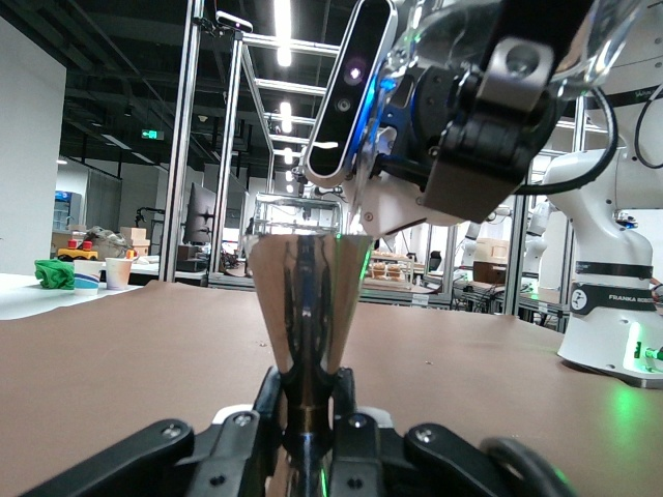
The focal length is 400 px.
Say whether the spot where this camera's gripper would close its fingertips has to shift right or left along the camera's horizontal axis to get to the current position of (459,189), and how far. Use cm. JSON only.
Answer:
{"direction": "right", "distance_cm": 6.7}

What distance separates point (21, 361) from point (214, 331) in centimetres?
29.5

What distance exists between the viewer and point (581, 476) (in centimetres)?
32.3

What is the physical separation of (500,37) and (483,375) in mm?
510

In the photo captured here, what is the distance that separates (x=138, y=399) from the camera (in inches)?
15.26

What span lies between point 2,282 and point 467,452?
133.3 cm

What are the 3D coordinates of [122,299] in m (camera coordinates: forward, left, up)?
(0.923, 0.490, -0.108)

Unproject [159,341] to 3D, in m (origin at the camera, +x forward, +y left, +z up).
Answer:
(0.609, 0.268, -0.134)

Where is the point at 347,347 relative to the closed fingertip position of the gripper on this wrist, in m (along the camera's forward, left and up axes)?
(0.531, -0.032, -0.101)

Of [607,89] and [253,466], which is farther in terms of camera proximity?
[607,89]

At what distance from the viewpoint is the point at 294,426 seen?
0.137m

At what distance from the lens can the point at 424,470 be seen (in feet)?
0.340

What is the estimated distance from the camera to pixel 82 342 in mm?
561

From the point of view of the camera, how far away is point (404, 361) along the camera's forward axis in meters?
0.636

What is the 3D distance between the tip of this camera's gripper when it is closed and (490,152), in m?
0.137

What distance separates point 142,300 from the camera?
952 millimetres

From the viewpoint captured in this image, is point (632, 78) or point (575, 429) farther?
point (632, 78)

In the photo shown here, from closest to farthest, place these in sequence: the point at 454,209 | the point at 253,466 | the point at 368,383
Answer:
the point at 253,466, the point at 454,209, the point at 368,383

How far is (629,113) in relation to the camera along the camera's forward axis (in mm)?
612

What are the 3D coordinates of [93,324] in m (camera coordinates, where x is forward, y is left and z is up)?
(0.672, 0.406, -0.121)

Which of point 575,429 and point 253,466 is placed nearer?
point 253,466

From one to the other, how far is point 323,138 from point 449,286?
191.3 centimetres

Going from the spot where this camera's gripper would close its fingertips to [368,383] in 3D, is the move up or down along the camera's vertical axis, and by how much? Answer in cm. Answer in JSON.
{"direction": "down", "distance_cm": 10.4}

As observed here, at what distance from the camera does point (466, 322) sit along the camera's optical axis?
44.74 inches

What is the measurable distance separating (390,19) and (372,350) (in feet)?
1.855

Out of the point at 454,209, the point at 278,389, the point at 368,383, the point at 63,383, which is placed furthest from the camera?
the point at 368,383

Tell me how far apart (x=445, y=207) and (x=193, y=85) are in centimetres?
129.4
